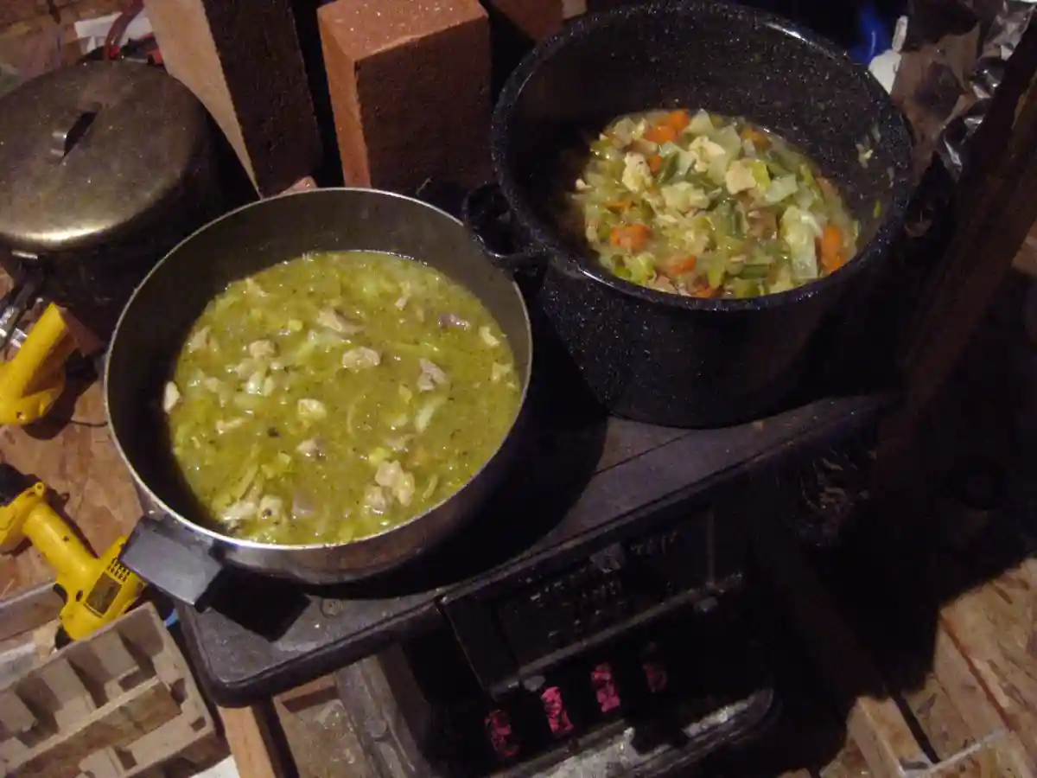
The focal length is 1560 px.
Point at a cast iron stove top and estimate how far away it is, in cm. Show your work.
Position in the image: (541, 545)
Edge pixels: (194, 659), (873, 430)
Span in the image = sqrt((873 - 194)^2 + (659 - 430)^2) = 717 px
True span: about 50.2 cm
Distance = focal length * true span / span in the image = 1560 * 50.2 / 717 = 109.2 cm
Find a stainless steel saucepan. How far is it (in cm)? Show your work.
Position in the image: (254, 254)
Edge pixels: (155, 503), (435, 207)
Span in the image = sqrt((435 - 155)^2 + (503 - 207)^2) = 407 px
True span: about 28.5 cm
Distance = focal length * true span / span in the image = 1560 * 28.5 / 407 = 109.2 cm
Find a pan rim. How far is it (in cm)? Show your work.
Position in the image: (367, 538)
Edge pixels: (128, 470), (517, 283)
Span in the image = sqrt((517 - 128)^2 + (470 - 283)^2) = 432 px
True span: about 26.8 cm
Distance = focal length * true span / span in the image = 1560 * 26.8 / 432 = 96.8 cm
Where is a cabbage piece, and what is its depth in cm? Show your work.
Position in the image: (800, 242)
Edge pixels: (794, 206), (807, 279)
Span in the image = sqrt((807 - 794)^2 + (279 - 206)^2) = 74 px
True span: about 5.1 cm
Distance = focal length * true span / span in the image = 1560 * 5.1 / 74 = 107.5 cm
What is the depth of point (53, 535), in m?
1.494
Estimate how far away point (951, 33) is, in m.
1.019
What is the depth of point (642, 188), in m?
1.101
